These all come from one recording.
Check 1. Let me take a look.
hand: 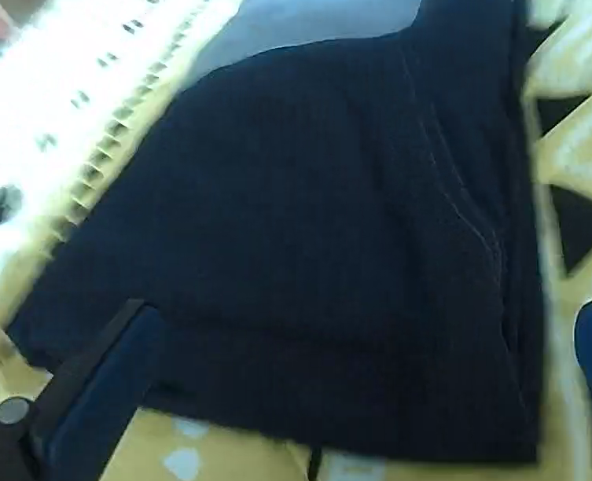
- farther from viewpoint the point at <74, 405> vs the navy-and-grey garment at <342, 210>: the navy-and-grey garment at <342, 210>
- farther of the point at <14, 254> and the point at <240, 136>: the point at <14, 254>
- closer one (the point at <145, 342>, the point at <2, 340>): the point at <145, 342>
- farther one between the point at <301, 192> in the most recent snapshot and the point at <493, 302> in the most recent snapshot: the point at <301, 192> in the most recent snapshot
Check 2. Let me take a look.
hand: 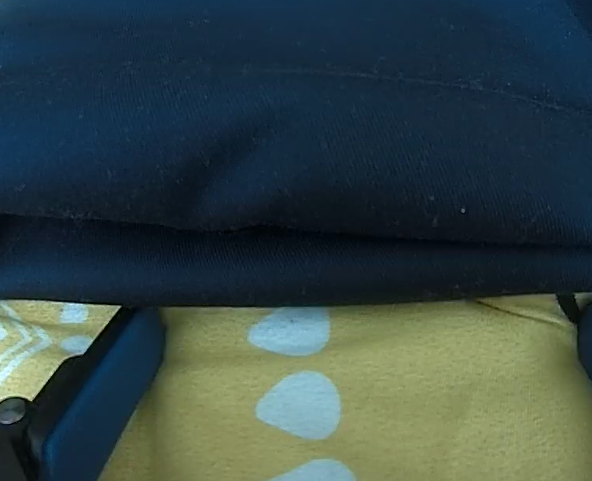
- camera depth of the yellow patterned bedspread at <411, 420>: 9 cm
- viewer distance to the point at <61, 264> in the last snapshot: 10 cm
